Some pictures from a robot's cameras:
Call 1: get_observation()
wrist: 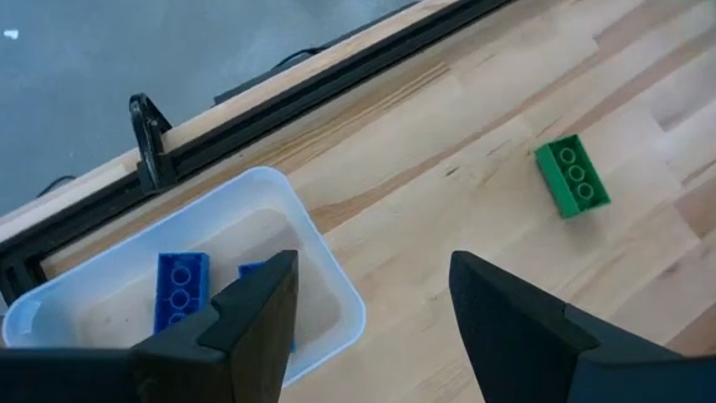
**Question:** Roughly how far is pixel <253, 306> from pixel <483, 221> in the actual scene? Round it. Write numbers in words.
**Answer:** Thirty centimetres.

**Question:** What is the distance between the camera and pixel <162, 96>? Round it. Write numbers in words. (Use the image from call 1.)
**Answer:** One hundred twenty-three centimetres.

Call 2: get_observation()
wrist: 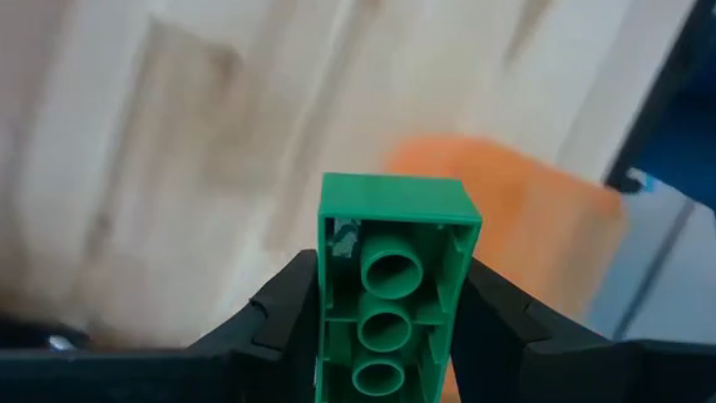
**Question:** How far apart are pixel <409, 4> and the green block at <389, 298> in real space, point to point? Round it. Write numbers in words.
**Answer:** Nineteen centimetres.

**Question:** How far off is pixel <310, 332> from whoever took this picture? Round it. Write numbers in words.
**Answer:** Eight centimetres.

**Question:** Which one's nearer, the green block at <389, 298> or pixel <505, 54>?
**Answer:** The green block at <389, 298>.

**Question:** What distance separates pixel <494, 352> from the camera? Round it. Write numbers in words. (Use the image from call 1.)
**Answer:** Eight centimetres.

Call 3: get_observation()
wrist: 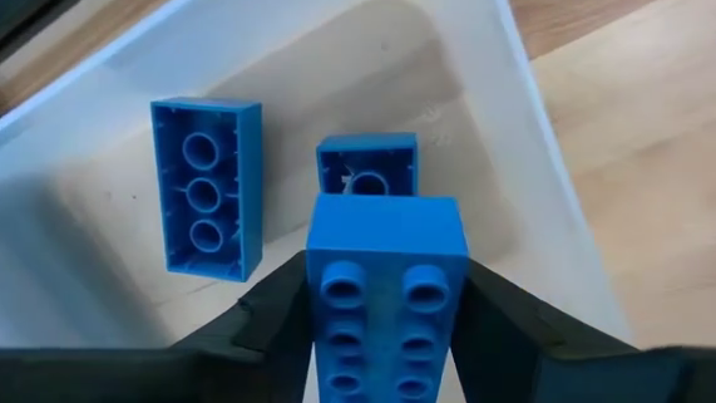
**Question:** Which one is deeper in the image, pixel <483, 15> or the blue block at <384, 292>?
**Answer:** Pixel <483, 15>.

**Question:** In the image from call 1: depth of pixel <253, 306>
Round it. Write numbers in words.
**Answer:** Seven centimetres.

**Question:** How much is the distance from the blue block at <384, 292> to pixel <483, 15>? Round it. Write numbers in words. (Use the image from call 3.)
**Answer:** Ten centimetres.

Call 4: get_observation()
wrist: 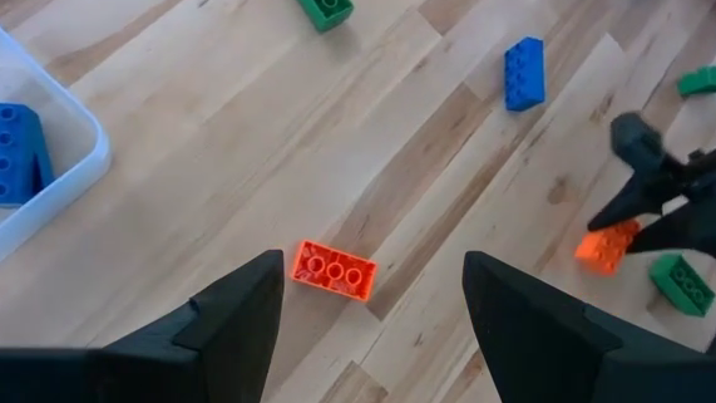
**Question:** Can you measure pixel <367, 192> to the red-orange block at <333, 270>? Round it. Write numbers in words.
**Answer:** Eight centimetres.

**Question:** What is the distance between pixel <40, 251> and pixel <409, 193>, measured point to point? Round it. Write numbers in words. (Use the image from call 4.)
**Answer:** Twenty-nine centimetres.

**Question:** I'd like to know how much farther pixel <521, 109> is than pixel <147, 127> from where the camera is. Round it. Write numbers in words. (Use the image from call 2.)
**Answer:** Seven centimetres.

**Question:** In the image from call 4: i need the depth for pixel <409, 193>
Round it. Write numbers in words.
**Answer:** Thirty-seven centimetres.

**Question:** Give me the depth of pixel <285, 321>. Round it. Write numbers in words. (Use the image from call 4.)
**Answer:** Thirty-three centimetres.

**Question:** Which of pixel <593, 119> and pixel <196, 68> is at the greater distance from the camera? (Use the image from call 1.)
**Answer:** Pixel <196, 68>.

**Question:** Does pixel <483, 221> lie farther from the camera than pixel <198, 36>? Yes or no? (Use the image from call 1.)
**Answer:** No.

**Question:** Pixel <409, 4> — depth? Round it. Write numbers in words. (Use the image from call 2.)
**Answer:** Twenty-three centimetres.

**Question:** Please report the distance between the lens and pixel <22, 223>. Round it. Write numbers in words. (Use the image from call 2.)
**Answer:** Nineteen centimetres.

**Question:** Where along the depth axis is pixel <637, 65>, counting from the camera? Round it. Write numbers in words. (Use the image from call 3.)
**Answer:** Thirteen centimetres.

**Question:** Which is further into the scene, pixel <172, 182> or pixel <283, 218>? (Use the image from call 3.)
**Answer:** Pixel <283, 218>.

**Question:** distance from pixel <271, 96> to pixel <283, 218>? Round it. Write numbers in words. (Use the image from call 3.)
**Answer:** Five centimetres.

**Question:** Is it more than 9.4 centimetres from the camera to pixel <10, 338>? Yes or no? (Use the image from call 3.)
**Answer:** Yes.

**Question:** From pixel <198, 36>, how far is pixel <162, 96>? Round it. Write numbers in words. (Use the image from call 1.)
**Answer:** Twenty-three centimetres.

